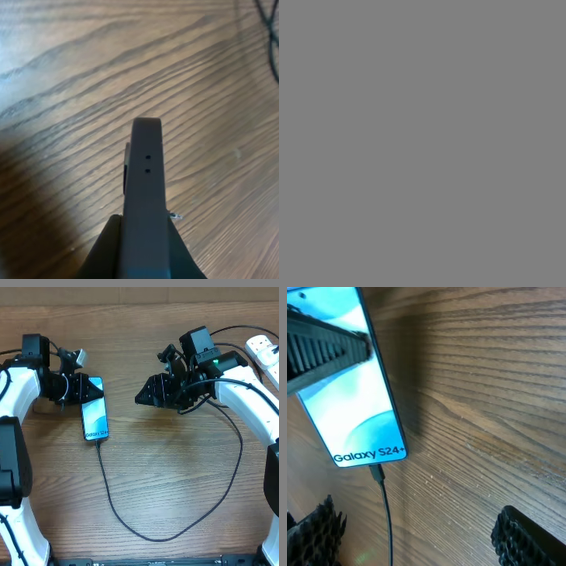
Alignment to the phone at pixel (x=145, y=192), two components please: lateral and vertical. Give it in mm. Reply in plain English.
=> Shift it 7 mm to the right and 19 mm up.
